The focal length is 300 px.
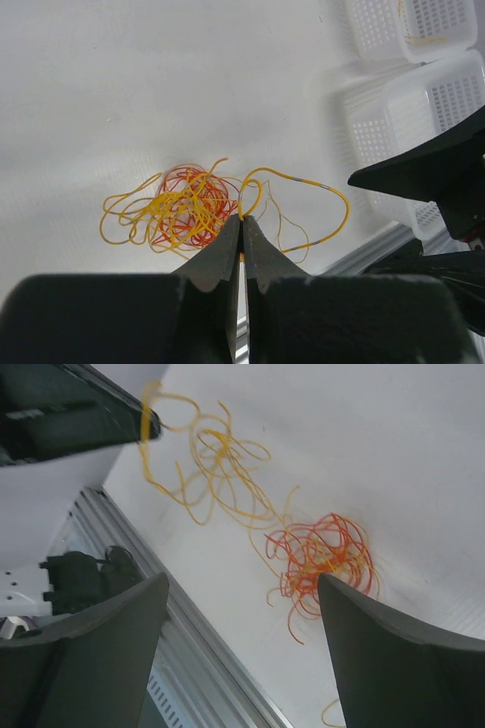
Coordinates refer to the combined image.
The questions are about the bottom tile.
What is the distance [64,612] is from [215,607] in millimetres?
207

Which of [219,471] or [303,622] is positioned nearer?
[303,622]

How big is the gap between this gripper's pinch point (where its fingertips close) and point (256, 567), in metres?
0.256

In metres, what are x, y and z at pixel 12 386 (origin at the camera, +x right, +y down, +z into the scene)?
(-0.113, -0.080, 0.144)

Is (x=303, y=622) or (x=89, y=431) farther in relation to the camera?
(x=303, y=622)

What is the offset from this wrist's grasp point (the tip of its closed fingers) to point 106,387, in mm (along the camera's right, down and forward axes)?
(-70, -102, 3)

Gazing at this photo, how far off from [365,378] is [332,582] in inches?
13.53

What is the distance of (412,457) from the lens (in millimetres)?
322

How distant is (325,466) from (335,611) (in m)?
0.290

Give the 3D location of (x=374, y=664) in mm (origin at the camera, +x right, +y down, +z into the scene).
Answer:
(39, 34, 88)

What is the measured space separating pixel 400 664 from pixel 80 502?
2.413 ft

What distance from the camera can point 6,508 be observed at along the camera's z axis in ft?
1.970

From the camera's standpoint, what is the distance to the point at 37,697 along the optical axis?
61mm

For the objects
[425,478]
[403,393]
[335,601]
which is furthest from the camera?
[403,393]

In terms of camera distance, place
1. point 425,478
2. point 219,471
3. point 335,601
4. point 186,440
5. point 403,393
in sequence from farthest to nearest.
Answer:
point 186,440, point 219,471, point 403,393, point 425,478, point 335,601

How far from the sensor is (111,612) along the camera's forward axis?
0.307 feet

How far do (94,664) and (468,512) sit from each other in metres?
0.342

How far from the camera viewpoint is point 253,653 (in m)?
0.387

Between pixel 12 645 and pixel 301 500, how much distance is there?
361mm

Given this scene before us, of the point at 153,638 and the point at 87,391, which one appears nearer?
the point at 153,638

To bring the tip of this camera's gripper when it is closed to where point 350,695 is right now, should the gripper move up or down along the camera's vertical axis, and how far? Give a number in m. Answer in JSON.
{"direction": "down", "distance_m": 0.035}

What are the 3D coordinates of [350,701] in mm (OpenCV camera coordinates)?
(39, 55, 106)

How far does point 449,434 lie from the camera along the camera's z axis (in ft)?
1.007

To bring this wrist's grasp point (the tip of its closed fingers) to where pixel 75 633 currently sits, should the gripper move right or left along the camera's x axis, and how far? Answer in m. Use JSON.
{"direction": "left", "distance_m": 0.042}

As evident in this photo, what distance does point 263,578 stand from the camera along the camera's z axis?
396 millimetres

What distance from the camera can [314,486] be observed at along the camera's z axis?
378 mm

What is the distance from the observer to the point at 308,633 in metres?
0.354
